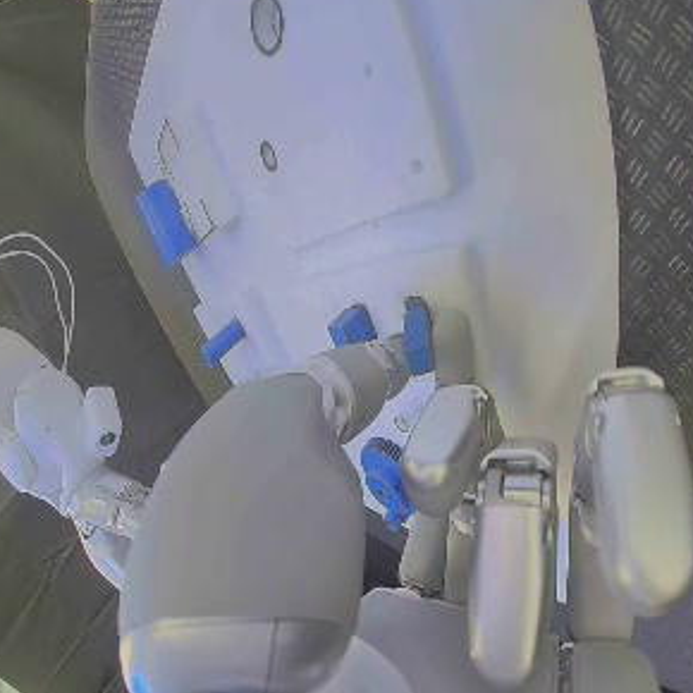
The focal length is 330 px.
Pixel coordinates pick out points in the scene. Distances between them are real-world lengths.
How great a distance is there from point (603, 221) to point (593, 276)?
1.5 cm

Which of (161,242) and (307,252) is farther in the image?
(161,242)

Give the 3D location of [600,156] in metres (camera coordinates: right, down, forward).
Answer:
(0.067, -0.045, 0.067)

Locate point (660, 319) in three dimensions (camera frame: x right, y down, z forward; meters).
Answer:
(0.099, -0.012, 0.073)

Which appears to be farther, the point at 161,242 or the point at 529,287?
the point at 161,242

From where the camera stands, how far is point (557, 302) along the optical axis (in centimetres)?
9.5

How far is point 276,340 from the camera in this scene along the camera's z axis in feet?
0.835

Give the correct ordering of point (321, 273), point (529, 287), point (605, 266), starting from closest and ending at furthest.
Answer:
point (605, 266), point (529, 287), point (321, 273)

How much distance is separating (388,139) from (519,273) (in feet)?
0.189

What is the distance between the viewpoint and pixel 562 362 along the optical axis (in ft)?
0.336

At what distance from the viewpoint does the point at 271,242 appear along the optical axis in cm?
19.2

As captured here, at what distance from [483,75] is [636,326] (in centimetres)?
8.0

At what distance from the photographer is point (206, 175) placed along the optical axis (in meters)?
0.189

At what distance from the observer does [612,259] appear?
76 millimetres

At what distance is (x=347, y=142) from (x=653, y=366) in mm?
128

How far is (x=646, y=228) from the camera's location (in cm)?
6.8

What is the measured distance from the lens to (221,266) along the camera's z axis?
0.869ft

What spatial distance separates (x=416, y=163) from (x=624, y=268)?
7.2cm

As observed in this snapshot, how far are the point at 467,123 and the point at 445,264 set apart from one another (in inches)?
1.58

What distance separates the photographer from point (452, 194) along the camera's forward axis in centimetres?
10.4

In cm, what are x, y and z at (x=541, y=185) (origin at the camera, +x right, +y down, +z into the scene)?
(5.6, -4.1, 8.3)

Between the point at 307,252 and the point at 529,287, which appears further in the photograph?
the point at 307,252

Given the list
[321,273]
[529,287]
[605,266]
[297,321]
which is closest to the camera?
[605,266]
